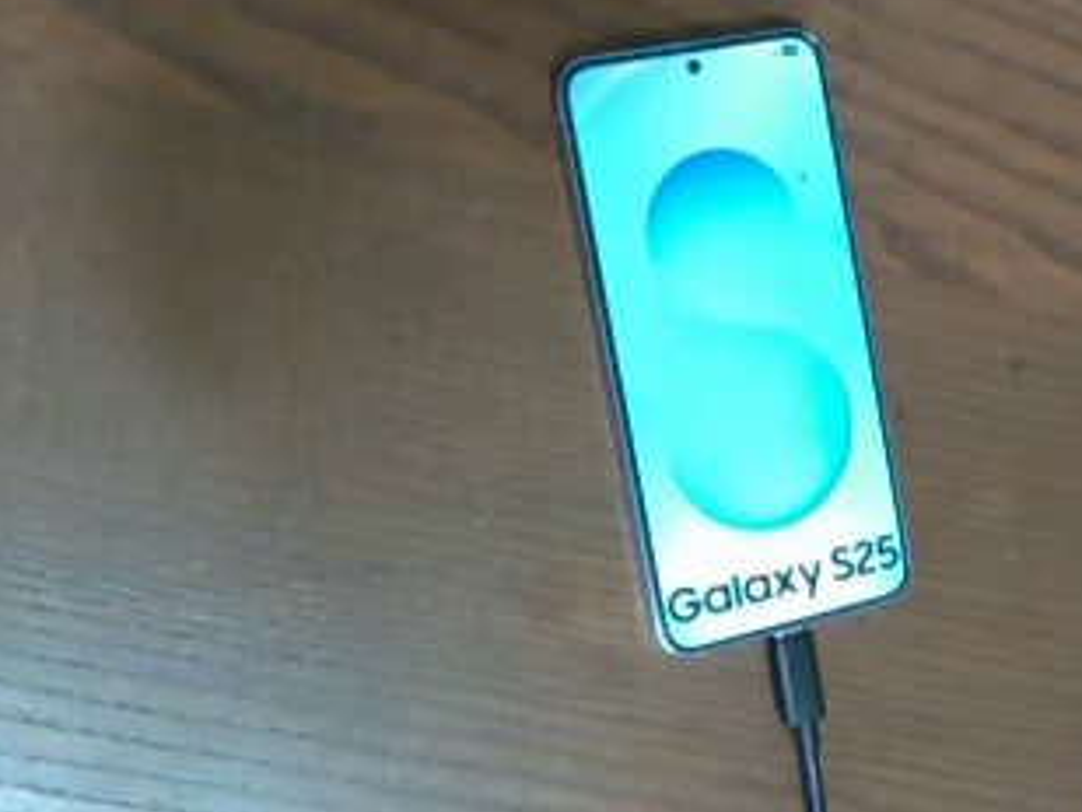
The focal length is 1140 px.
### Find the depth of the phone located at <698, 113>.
27.4 centimeters

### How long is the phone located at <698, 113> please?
14.5 centimeters

